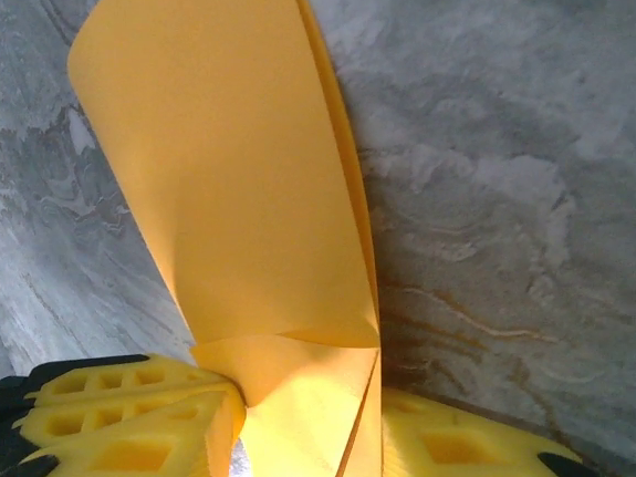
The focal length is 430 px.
Seen from the wrist camera, the orange paper sheet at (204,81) is offset from the fingertips by 22 millimeters left.
To line the gripper up with the orange paper sheet in its own frame, it must move 63 millimeters up.
The forward offset of the orange paper sheet from the gripper's fingertips along the gripper's axis is 40 millimeters.
